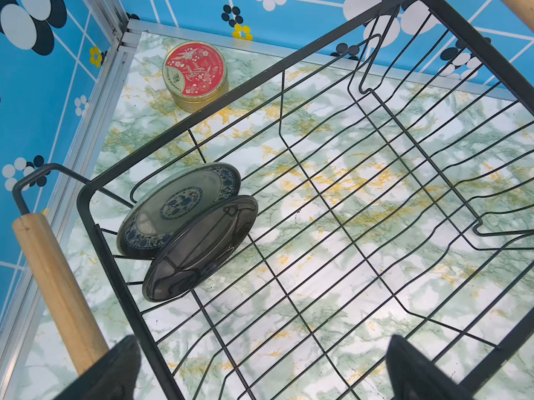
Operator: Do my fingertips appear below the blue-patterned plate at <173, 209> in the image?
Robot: yes
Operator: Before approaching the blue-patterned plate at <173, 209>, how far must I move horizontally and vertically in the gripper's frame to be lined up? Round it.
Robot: left by 0.10 meters, down by 0.05 meters
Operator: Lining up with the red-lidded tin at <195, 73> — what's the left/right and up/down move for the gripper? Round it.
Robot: left by 0.10 meters, up by 0.08 meters
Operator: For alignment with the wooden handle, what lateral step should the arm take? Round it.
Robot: left by 0.13 meters
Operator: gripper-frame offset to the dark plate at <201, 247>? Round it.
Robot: left by 0.07 meters, down by 0.09 meters, forward by 0.18 meters
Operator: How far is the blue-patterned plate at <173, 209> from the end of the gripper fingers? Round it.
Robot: 0.23 meters
